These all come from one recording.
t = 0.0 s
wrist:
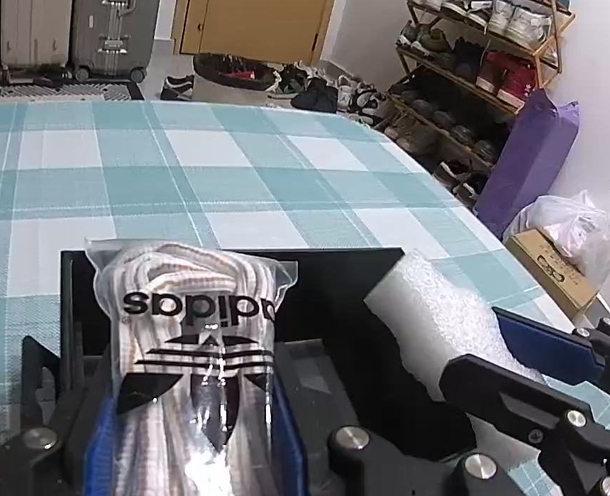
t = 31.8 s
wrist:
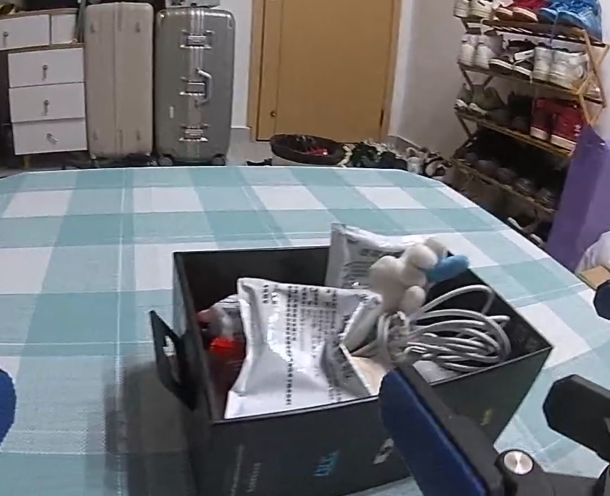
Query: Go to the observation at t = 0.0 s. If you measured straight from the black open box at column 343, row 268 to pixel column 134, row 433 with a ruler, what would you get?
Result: Estimated: 152 millimeters.
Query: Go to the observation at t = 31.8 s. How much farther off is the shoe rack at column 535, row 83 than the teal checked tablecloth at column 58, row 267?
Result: Close to 1063 millimeters.
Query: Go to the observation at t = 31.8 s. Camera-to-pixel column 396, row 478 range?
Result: About 201 millimeters.
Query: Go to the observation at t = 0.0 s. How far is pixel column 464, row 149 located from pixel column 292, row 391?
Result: That's roughly 1613 millimeters.
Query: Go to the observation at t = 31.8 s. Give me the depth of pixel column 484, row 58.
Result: Approximately 1557 millimeters.
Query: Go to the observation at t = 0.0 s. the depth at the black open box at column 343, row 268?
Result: It's roughly 225 millimeters from the lens.
